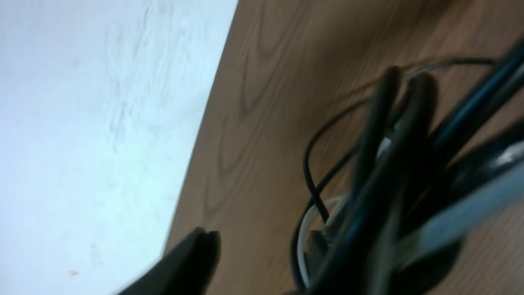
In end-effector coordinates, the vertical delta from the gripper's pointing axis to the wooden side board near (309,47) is 3.6 cm up.
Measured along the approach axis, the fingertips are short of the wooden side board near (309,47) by 30.1 cm.
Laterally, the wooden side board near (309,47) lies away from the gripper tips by 6.1 cm right.
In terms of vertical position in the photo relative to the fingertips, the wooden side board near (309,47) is further up.
